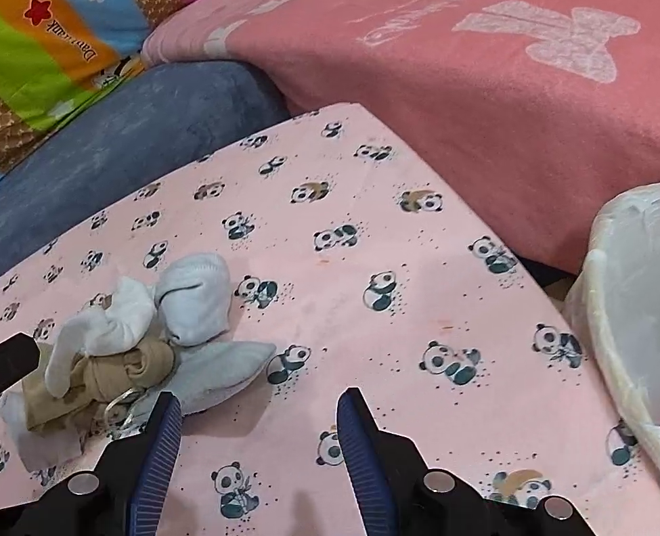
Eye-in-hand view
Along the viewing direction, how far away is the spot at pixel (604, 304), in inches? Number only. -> 8.5
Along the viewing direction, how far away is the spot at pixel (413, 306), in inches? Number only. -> 10.6
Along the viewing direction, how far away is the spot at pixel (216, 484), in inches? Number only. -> 8.6
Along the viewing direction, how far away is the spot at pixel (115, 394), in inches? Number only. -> 8.9
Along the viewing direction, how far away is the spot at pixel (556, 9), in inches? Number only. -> 17.9
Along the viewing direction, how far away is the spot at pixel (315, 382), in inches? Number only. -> 9.9
